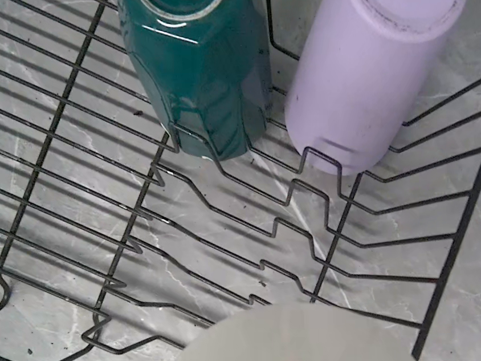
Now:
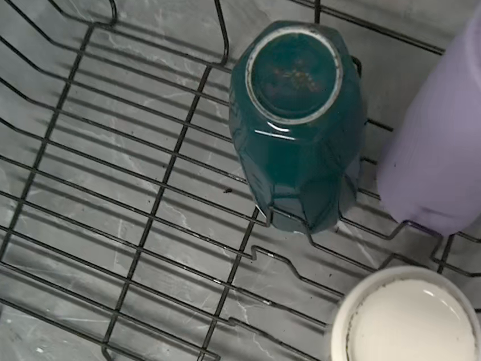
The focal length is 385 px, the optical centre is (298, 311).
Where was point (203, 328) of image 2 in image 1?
[110, 256]
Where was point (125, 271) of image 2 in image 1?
[21, 192]
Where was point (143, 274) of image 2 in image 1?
[44, 198]
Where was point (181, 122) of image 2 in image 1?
[84, 33]
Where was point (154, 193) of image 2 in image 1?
[53, 109]
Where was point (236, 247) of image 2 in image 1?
[144, 173]
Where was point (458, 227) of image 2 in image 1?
[363, 165]
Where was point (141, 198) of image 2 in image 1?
[40, 114]
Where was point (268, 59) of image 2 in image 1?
out of view
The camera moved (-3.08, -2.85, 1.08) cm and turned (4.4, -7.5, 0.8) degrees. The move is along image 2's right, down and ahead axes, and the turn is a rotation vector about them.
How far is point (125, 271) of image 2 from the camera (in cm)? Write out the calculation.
In image 1: (21, 192)
Lens distortion: small, but non-square pixels can throw off triangulation
Depth: about 32.5 cm
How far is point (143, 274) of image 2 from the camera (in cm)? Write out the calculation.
In image 1: (44, 198)
Lens distortion: small, but non-square pixels can throw off triangulation
Depth: about 32.4 cm
